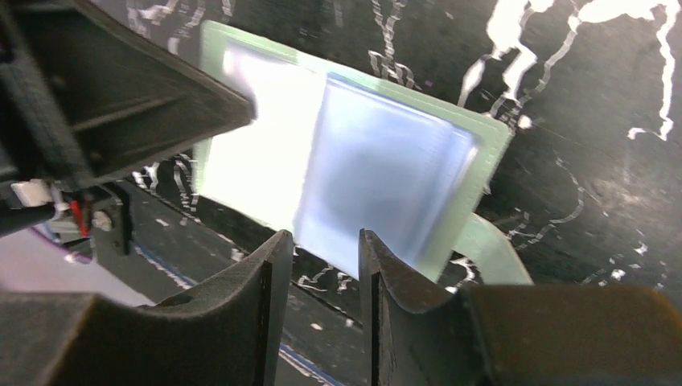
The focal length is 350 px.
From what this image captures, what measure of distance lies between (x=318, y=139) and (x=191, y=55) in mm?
95

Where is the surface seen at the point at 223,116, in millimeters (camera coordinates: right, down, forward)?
(-58, -40, 171)

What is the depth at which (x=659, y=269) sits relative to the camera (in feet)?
0.438

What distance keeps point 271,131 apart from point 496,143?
11.1 centimetres

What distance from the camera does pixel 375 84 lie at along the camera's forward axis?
0.153 metres

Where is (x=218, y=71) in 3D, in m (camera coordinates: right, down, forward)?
(-0.069, -0.070, 0.194)

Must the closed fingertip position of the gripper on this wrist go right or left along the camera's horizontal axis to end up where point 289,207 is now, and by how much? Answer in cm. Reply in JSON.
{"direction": "left", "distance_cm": 2.2}

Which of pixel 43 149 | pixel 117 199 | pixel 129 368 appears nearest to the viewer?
pixel 129 368

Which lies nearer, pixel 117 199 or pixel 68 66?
pixel 68 66

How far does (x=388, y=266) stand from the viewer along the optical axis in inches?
3.89

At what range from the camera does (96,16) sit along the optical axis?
121mm

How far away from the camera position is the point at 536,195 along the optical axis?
144 millimetres

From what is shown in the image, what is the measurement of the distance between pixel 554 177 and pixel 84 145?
0.186 metres

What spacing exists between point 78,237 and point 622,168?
0.437 meters

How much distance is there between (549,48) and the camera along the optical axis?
0.407ft

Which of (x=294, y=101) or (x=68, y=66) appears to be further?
(x=294, y=101)

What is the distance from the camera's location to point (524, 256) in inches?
6.11

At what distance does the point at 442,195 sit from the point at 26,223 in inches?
13.73

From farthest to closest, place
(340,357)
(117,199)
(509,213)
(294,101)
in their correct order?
(117,199), (340,357), (294,101), (509,213)

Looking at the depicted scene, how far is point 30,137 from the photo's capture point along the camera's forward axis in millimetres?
119

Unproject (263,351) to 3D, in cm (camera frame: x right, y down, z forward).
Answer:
(-2.2, 4.3, 9.7)

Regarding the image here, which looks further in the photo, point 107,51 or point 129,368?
point 107,51

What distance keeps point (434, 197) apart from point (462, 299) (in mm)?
125

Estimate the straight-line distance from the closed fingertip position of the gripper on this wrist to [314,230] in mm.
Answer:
42

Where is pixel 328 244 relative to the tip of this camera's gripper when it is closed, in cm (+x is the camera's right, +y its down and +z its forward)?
(0.1, 0.8, 3.9)

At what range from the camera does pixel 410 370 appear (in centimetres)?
5.8

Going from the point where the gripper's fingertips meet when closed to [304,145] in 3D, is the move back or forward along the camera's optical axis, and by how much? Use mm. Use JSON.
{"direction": "forward", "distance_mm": 31}
